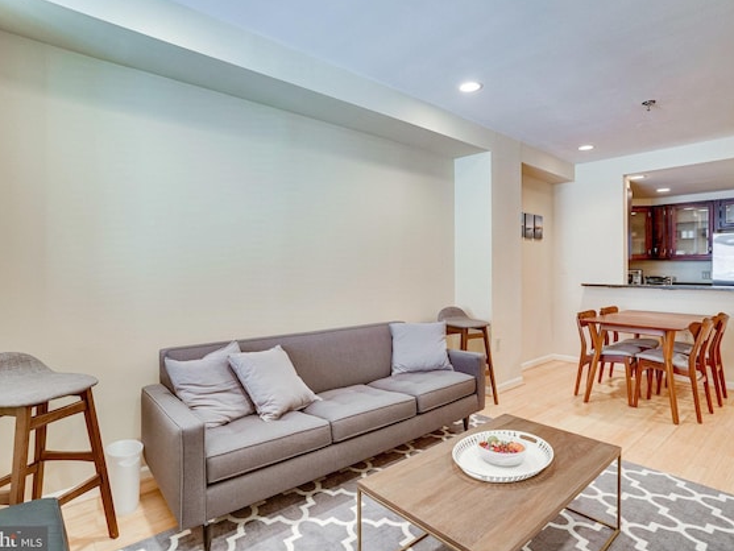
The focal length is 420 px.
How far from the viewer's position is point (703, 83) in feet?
10.0

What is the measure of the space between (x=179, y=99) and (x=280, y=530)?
2.56 m

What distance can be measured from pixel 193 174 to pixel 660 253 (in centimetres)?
684

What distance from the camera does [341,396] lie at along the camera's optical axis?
2825 millimetres

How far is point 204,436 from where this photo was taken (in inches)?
76.3

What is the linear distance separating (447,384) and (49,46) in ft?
10.2

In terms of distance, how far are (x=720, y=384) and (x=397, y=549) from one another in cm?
401

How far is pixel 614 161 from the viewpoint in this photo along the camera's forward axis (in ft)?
17.0

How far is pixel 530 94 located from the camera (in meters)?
3.33

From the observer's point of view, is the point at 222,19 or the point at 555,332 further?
the point at 555,332

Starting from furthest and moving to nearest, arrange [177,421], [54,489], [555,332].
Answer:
1. [555,332]
2. [54,489]
3. [177,421]

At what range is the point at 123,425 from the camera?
2.49 m

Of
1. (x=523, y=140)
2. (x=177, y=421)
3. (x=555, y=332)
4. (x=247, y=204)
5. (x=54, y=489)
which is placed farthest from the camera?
(x=555, y=332)

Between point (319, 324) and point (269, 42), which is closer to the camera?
point (269, 42)

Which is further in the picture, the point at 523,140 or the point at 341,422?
the point at 523,140

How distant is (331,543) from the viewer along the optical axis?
6.50 feet

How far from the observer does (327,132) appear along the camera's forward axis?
342cm

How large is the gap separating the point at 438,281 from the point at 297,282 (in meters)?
1.69

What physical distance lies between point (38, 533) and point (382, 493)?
3.64 feet

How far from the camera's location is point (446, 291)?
444 centimetres

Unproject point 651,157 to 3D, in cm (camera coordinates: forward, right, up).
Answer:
(487, 335, 139)

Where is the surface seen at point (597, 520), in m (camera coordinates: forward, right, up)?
(2.09, 1.16, -1.23)

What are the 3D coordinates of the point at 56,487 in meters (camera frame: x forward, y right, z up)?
(2.32, -1.67, -1.14)
